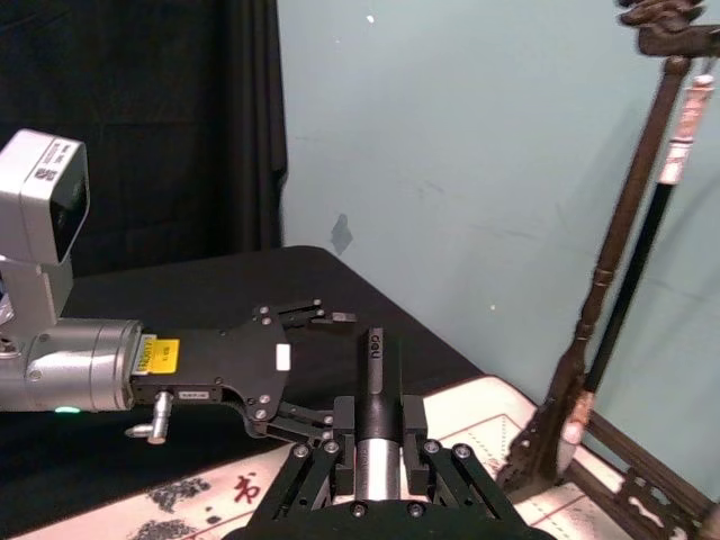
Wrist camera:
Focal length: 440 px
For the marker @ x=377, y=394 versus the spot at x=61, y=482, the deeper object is the spot at x=61, y=482.
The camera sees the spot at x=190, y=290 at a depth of 644 millimetres.
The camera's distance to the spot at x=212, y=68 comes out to 820 millimetres.
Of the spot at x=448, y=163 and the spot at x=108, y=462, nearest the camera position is the spot at x=108, y=462.
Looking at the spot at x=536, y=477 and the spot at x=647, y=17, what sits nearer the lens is the spot at x=647, y=17.
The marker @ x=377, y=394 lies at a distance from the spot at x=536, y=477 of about 260 millimetres.
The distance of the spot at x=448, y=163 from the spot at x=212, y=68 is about 540 millimetres.
